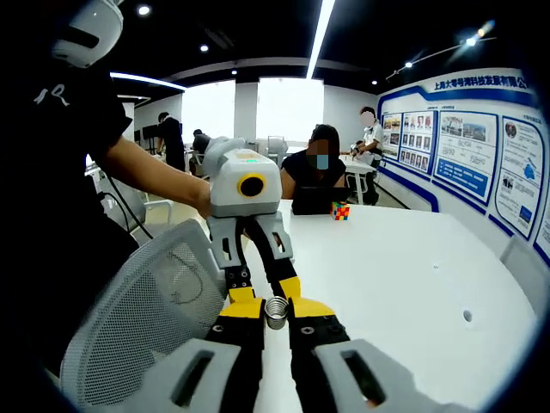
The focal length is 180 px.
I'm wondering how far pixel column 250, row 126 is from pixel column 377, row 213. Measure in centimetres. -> 434.6 centimetres
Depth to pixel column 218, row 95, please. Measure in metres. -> 3.944 metres
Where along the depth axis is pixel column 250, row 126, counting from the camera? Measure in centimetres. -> 428.3 centimetres
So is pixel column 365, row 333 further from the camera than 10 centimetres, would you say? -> yes
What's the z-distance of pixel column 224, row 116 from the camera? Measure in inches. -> 164.9 inches
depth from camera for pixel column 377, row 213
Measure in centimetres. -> 73.8 centimetres
